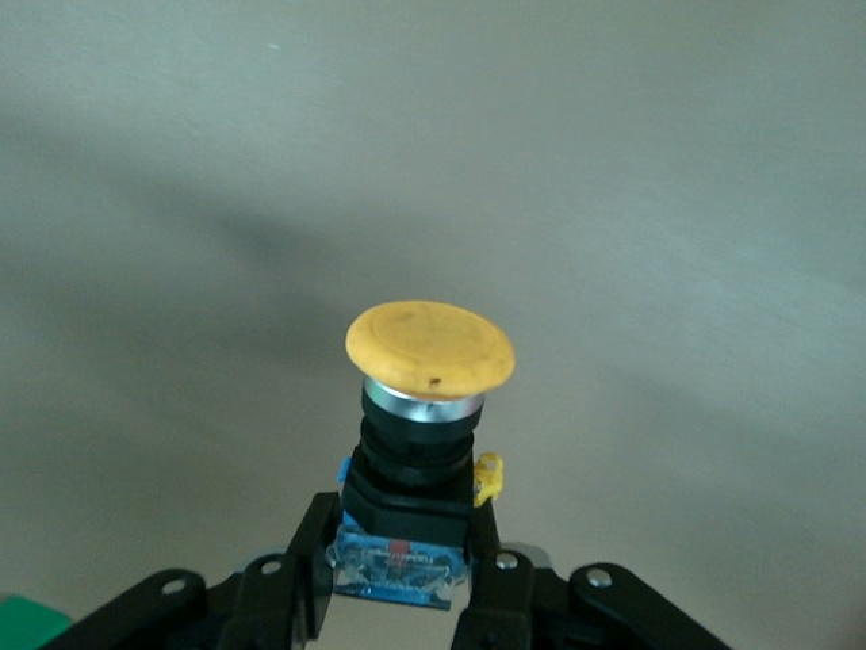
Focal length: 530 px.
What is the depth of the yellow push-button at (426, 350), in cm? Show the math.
True span ≈ 4.0 cm
Opposite edges: (347, 350), (512, 350)
Span in pixels = 512 - 347 = 165 px
Distance = focal length · true span / span in pixels = 530 · 4.0 / 165 = 12.8 cm
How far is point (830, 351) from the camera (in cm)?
29.5
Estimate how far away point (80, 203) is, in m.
0.34
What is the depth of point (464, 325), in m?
0.13
